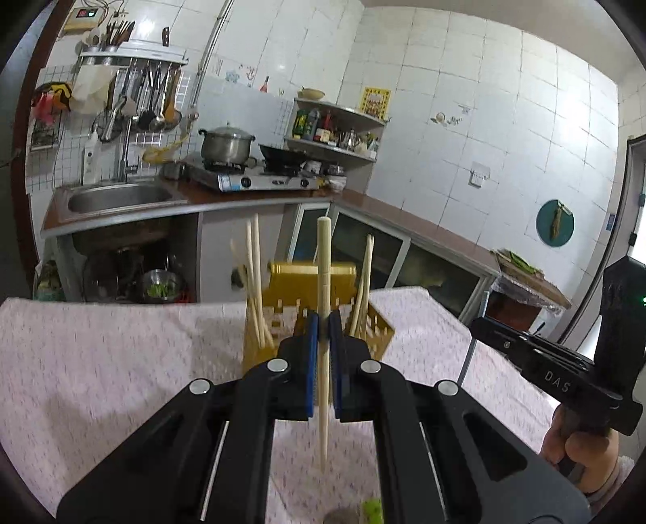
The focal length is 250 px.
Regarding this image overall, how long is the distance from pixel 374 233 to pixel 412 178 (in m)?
0.680

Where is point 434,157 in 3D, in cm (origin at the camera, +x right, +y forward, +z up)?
(84.1, 164.4, 75.0)

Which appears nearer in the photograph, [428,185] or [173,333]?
[173,333]

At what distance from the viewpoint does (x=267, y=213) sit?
4.077 feet

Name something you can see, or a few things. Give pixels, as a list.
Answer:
- pale chopstick [323, 322]
- yellow slotted utensil holder [375, 331]

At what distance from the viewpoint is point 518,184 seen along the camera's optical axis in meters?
1.319

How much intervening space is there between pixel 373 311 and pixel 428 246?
1116 mm

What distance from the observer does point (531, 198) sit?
1.282 metres

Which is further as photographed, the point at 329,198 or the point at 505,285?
the point at 329,198

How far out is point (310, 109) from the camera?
1672 mm

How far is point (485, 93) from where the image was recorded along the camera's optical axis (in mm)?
1264

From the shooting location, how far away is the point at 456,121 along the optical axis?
1471 mm

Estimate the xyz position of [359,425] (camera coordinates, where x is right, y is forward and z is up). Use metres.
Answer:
(0.048, 0.264, -0.215)

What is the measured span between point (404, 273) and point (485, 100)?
1.465 metres

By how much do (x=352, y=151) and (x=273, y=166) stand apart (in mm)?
705

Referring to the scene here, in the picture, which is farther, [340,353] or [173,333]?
[173,333]

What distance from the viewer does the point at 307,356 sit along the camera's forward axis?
0.086 m

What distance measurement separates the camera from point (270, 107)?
4.904 ft
